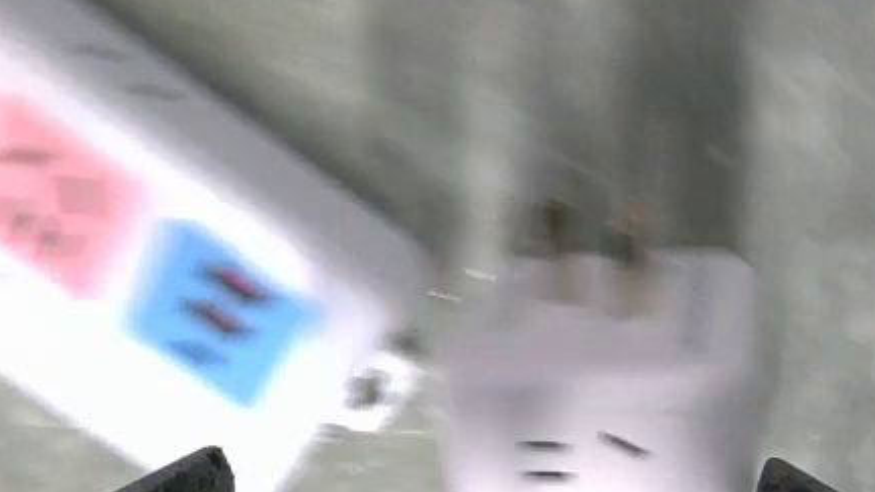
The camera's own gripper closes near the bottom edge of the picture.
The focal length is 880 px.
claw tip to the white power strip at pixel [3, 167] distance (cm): 12.0
